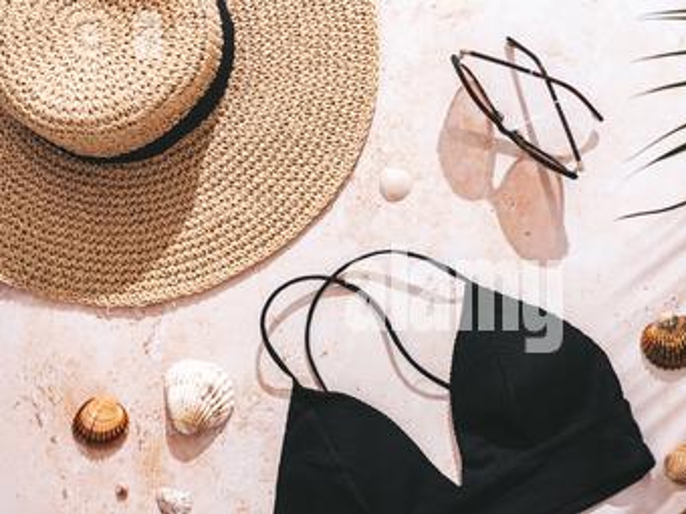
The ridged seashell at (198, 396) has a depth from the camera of 137.9 cm.
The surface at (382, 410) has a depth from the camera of 140.4 cm.
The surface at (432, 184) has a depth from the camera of 142.0 cm.
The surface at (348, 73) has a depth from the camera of 139.8 cm.
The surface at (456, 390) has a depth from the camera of 138.4 cm.
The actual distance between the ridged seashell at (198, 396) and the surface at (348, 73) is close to 30.0 cm.
